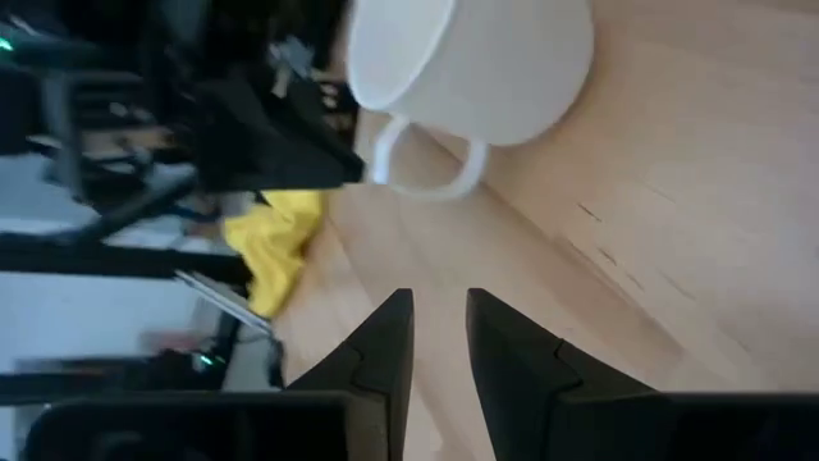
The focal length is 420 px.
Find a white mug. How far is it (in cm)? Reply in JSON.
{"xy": [470, 65], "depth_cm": 16.7}
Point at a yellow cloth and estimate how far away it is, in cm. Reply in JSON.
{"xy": [269, 234], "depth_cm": 44.6}
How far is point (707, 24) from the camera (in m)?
0.157
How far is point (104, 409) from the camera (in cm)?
3.5
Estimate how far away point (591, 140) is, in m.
0.192
